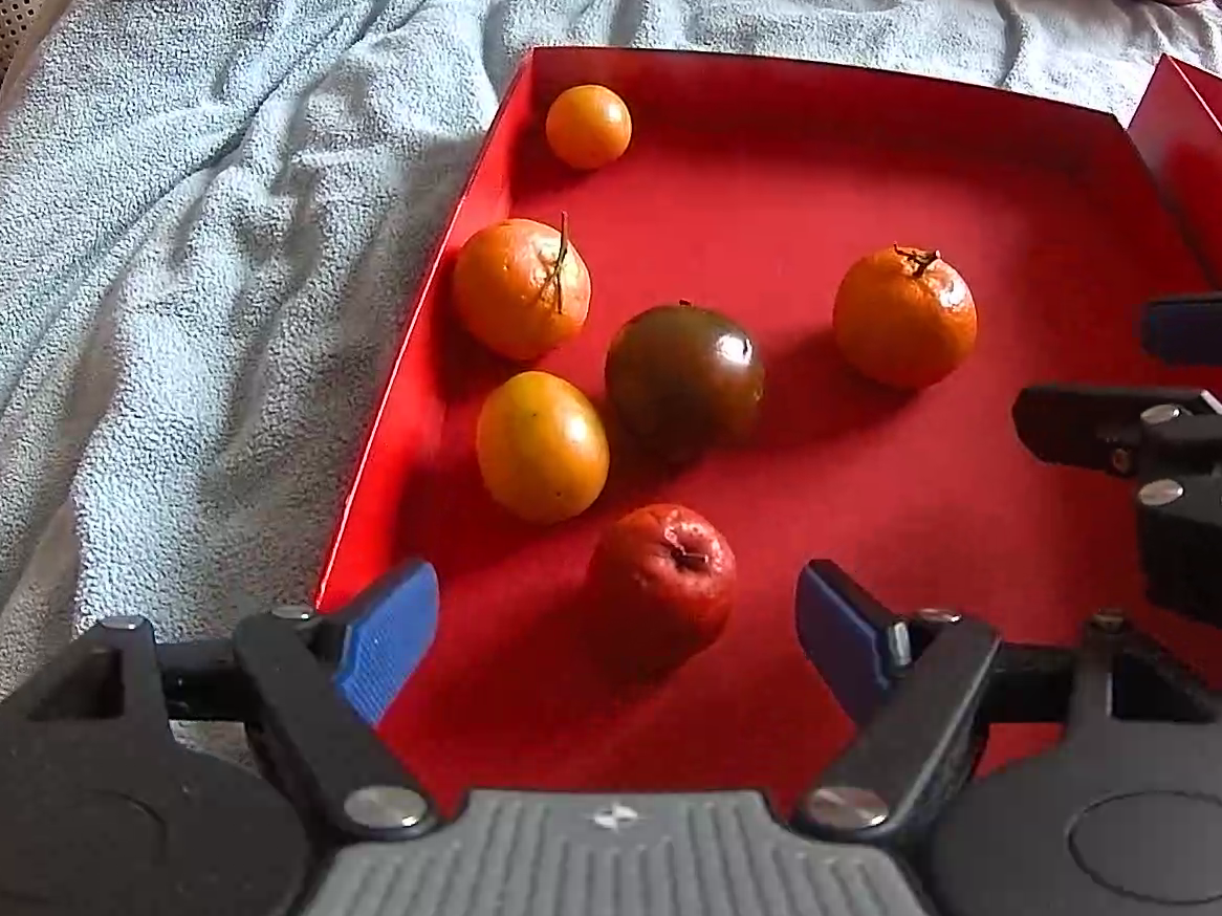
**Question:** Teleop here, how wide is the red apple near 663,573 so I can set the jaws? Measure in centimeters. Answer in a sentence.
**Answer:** Measured across, the red apple near 663,573 comes to 3.2 centimeters.

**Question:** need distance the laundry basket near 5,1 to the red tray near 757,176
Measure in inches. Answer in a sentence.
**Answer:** Between the laundry basket near 5,1 and the red tray near 757,176, the distance is 66.6 inches.

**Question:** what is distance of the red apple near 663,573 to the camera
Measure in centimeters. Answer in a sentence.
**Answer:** The red apple near 663,573 appears at a camera distance of 15.4 centimeters.

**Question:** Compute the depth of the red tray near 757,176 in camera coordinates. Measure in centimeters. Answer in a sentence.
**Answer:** The camera sees the red tray near 757,176 at a depth of 27.4 centimeters.

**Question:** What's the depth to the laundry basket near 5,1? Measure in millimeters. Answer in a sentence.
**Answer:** The laundry basket near 5,1 has a depth from the camera of 1081 millimeters.

